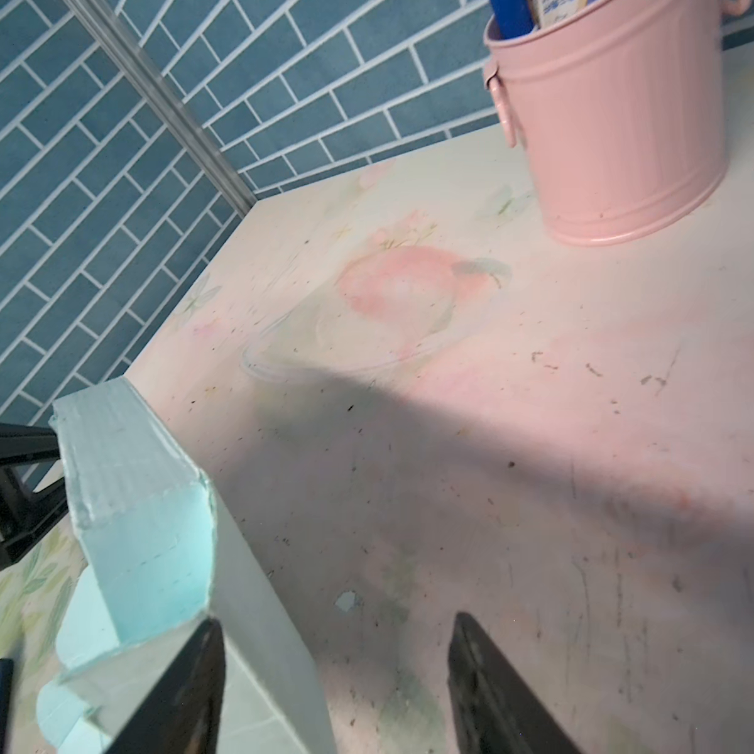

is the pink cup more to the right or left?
Right.
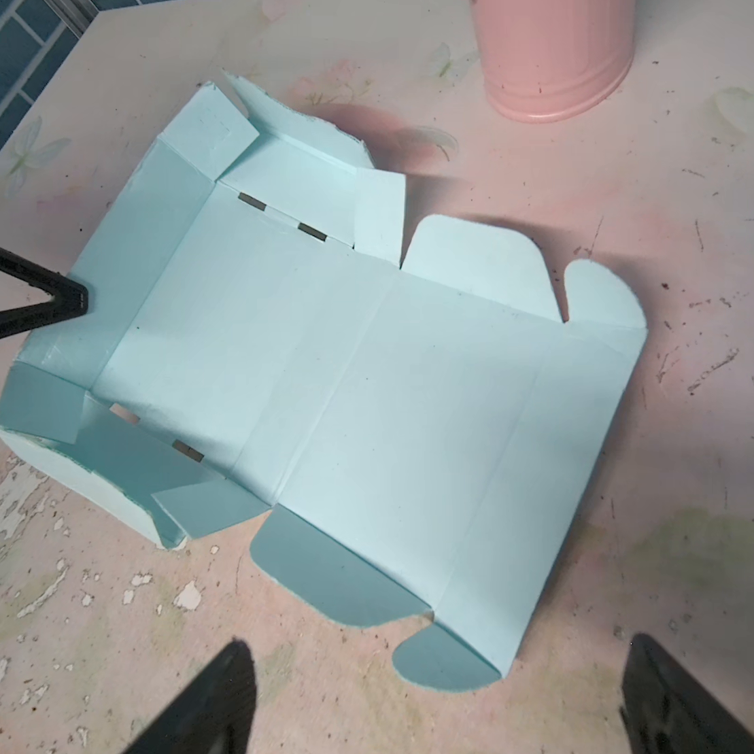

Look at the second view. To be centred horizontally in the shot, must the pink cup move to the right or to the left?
Left.
